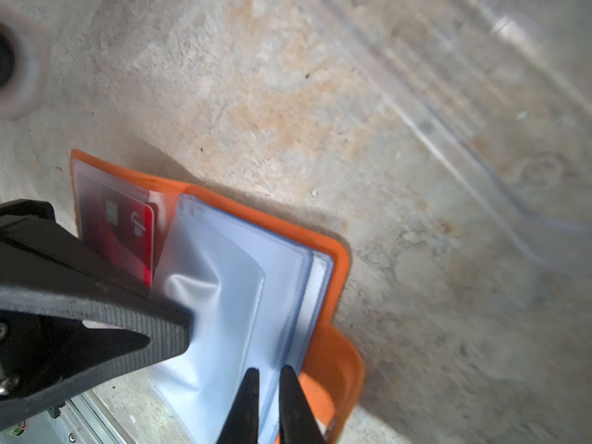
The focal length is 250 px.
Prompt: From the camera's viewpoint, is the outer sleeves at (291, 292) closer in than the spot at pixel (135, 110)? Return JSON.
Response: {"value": true}

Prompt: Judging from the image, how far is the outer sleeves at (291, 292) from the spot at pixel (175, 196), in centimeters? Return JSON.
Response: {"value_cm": 6}

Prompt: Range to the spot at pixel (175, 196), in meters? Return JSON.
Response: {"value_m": 0.10}

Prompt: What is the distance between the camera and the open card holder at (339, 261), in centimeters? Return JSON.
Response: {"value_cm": 9}

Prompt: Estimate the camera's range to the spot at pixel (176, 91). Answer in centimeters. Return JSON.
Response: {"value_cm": 11}

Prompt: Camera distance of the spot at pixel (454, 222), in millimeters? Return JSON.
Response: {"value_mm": 75}

